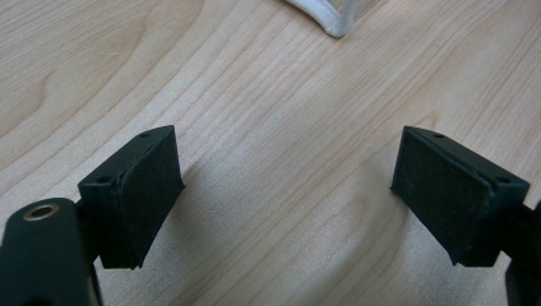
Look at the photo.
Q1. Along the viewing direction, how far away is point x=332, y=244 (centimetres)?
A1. 9.7 centimetres.

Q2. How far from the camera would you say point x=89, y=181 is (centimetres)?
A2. 6.1 centimetres.

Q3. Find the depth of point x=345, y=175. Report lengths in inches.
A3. Looks like 4.2 inches.

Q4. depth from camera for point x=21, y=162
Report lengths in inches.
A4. 4.2 inches.

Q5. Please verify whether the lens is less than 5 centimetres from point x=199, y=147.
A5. no

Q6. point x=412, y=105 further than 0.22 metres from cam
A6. no

